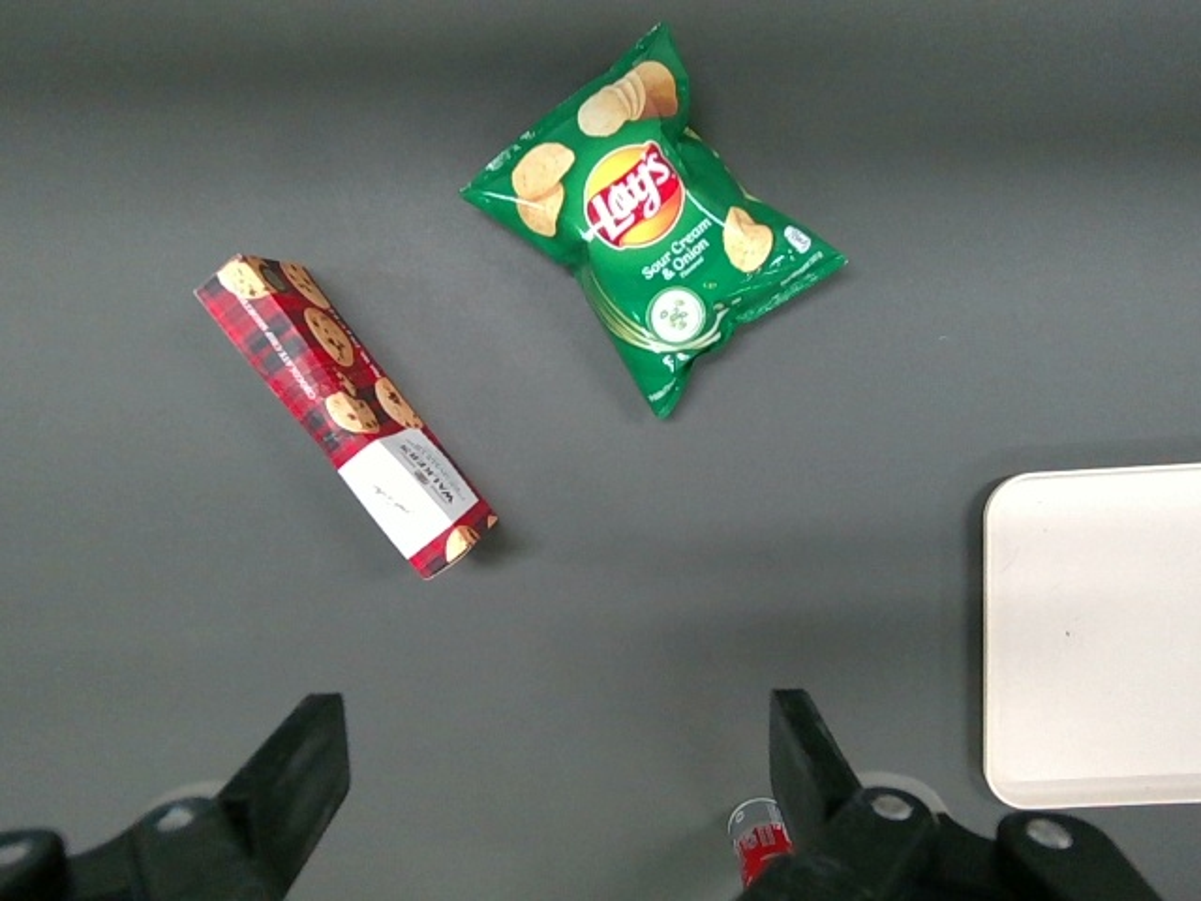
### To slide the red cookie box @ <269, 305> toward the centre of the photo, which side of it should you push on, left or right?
left

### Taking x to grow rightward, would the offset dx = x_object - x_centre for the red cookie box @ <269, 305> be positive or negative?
negative

